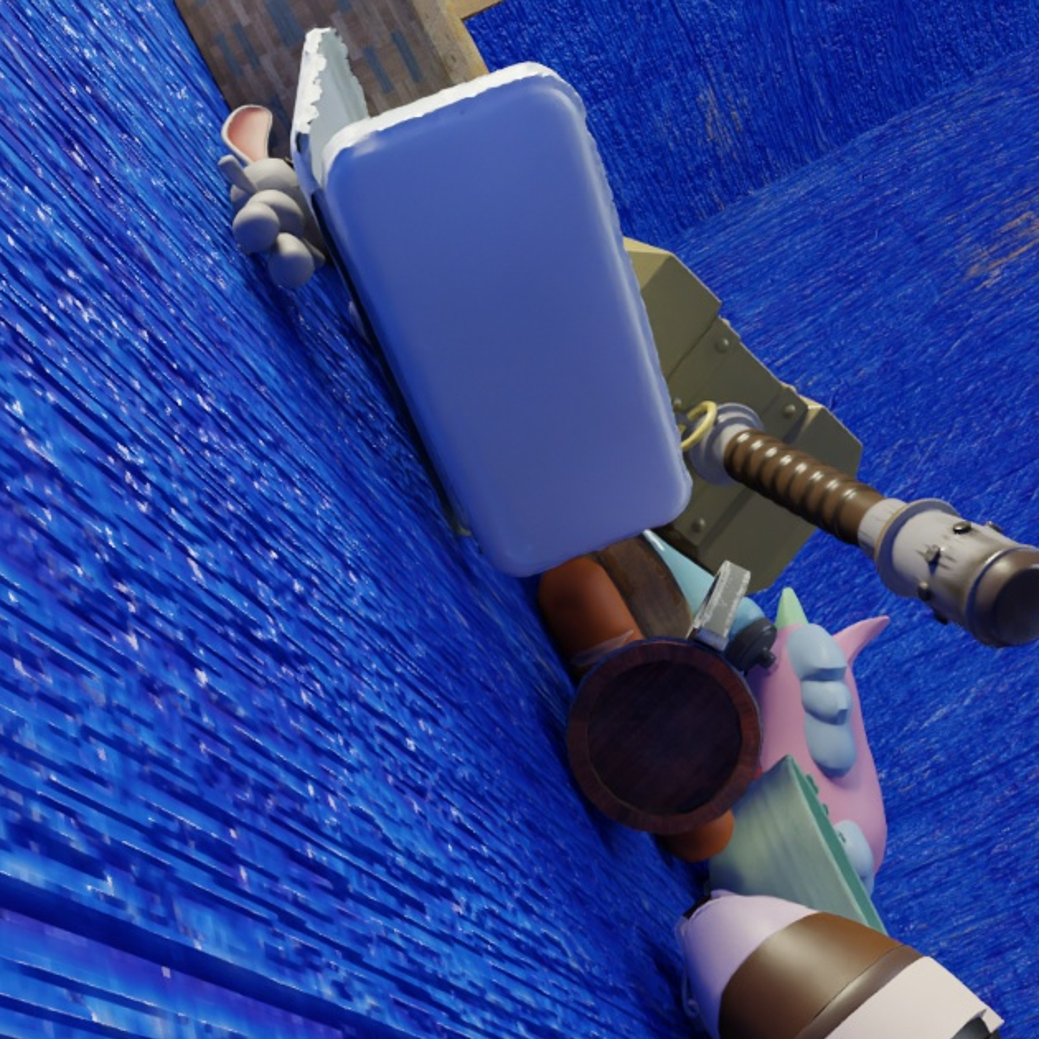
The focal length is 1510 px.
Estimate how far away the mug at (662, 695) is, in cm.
66.9
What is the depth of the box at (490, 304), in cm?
58.0
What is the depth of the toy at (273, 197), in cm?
54.1
